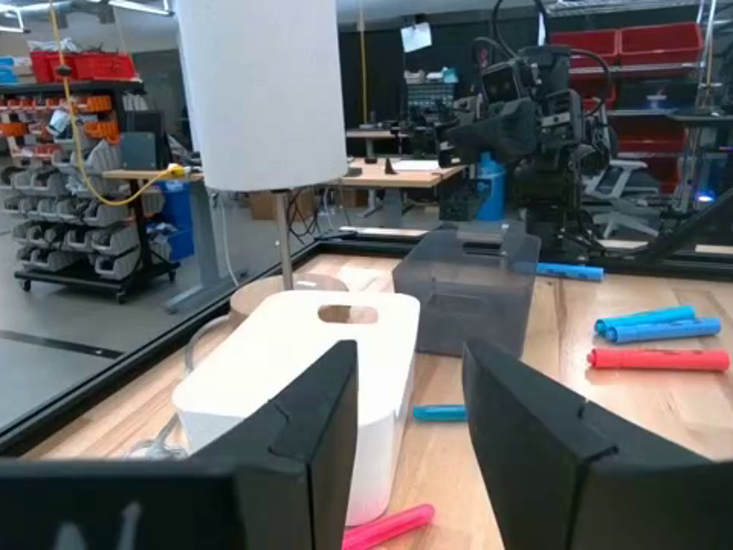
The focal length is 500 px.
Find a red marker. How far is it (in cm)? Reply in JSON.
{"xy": [675, 359], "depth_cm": 45.2}
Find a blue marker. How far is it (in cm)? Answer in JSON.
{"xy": [698, 327], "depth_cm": 51.2}
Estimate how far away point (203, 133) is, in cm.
48.9
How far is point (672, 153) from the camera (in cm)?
374.0
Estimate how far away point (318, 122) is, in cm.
49.6
